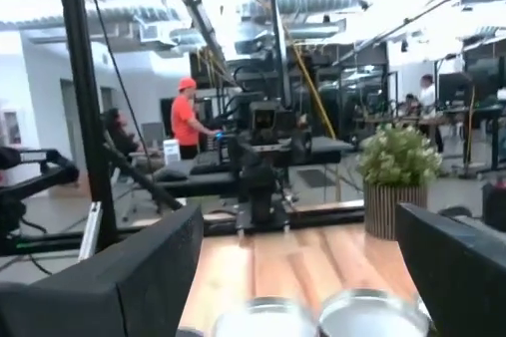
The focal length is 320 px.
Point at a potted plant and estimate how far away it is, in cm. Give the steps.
Pixel: (400, 162)
Edges: (375, 235), (411, 126)
Size in the image = √((411 − 375)² + (235 − 126)²) = 115 px
Real size ≈ 24.0 cm
Distance = focal length × real size / size in the image = 320 × 24.0 / 115 = 66.8 cm
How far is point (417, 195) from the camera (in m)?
0.65
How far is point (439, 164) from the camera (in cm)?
64.9
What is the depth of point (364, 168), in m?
0.67
